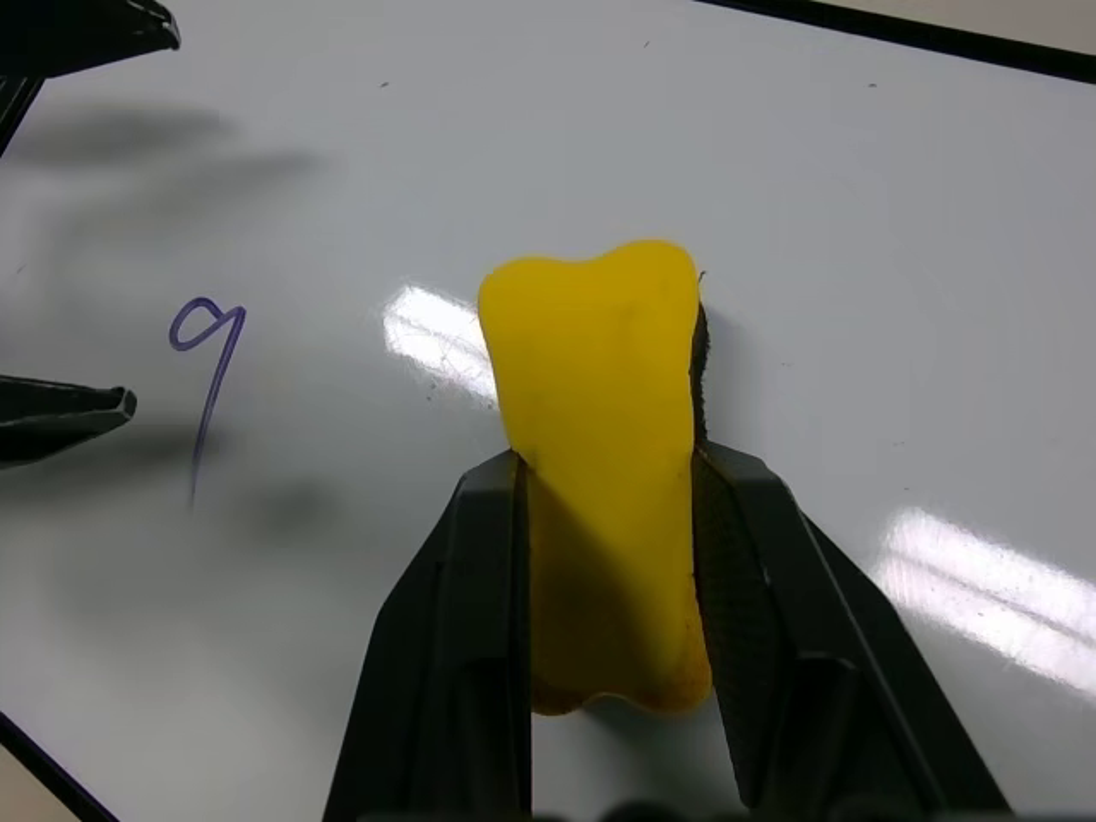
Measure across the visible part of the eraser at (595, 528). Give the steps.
Physical size ≈ 6.4 cm
Edge pixels: (586, 261), (601, 692)
Size in the image = √((601 - 586)² + (692 - 261)²) = 431 px
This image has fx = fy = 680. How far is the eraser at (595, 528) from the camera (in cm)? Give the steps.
Distance = focal length × physical size / size in the image = 680 × 6.4 / 431 = 10.1 cm
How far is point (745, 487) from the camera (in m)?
0.08
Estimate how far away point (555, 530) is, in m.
0.09
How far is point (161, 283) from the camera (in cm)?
18.2
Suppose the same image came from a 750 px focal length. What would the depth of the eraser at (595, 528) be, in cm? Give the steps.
Distance = focal length × physical size / size in the image = 750 × 6.4 / 431 = 11.1 cm
